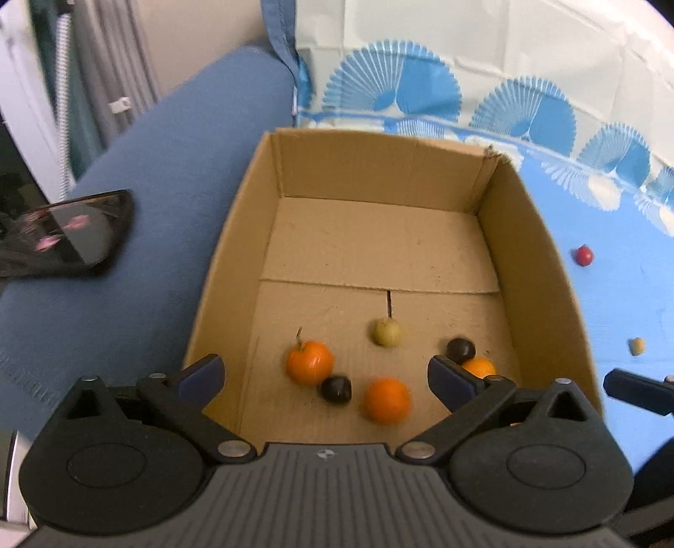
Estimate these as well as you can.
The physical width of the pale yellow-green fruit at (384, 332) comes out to 2.9 centimetres.
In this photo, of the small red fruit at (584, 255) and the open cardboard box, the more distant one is the small red fruit.
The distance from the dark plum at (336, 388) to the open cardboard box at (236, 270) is 12.4 centimetres.
